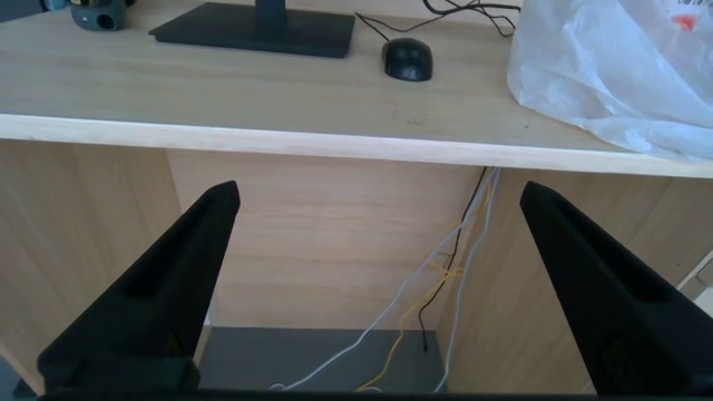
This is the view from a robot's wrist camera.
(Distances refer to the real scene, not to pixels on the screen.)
how far away is the spot at column 684, row 30 from the spot at column 686, row 310
Reply in plain English. The 3D distance between the spot at column 686, row 310 and the spot at column 684, row 30 comes to 28.7 centimeters.
Distance from camera to the spot at column 75, row 71: does it exceed 20 centimeters? Yes
What distance separates the spot at column 684, row 30 from the camera? Reply in plain English. The photo places the spot at column 684, row 30 at a depth of 25.5 centimeters.
